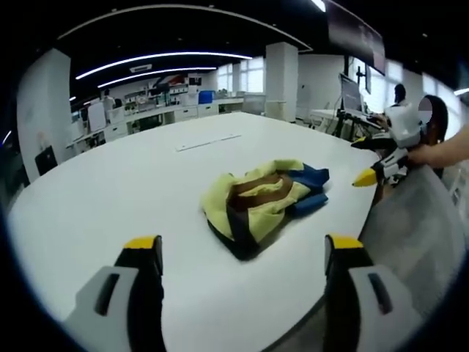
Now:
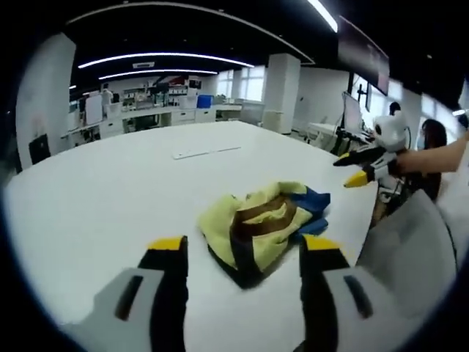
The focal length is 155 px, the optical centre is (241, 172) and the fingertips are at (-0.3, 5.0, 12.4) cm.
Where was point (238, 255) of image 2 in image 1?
[234, 227]
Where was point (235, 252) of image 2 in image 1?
[231, 224]
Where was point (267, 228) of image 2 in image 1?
[262, 199]
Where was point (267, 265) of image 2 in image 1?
[263, 236]
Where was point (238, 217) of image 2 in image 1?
[234, 190]
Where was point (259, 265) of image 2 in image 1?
[255, 235]
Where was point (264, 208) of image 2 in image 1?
[260, 182]
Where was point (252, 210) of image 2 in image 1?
[247, 184]
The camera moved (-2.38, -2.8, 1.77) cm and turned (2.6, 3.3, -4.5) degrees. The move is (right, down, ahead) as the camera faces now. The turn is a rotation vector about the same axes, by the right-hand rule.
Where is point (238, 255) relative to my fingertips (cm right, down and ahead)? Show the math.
Match in image 1: (234, 227)
Lens distortion: too large to triangulate
Estimated depth ≈ 18.7 cm
Right of the camera ≈ -0.4 cm
Down from the camera ≈ 11.2 cm
Offset = (right, down, depth) - fingertips = (-0.4, 11.2, 18.7) - (-0.3, 5.0, 12.4) = (-0.1, 6.2, 6.3) cm
If I closed now, would that point be between the fingertips? no
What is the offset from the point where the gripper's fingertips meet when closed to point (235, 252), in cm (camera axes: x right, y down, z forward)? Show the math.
Match in image 1: (231, 224)
Lens distortion: too large to triangulate
Estimated depth ≈ 19.1 cm
Right of the camera ≈ -0.8 cm
Down from the camera ≈ 10.9 cm
Offset = (right, down, depth) - fingertips = (-0.8, 10.9, 19.1) - (-0.3, 5.0, 12.4) = (-0.5, 5.9, 6.7) cm
If I closed now, would that point be between the fingertips? no
